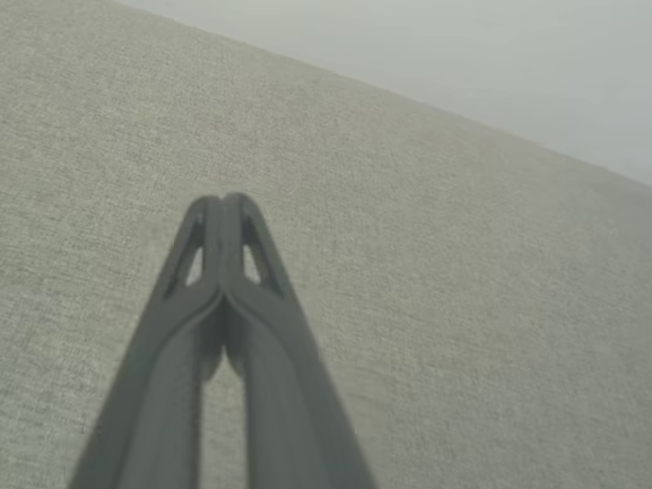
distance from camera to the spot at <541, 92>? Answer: ~72.6 centimetres
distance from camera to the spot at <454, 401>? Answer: ~25.6 centimetres
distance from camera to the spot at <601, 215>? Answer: ~44.9 centimetres
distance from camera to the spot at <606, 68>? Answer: ~70.6 centimetres
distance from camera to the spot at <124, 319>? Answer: ~21.3 centimetres
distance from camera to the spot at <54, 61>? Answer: ~31.2 centimetres
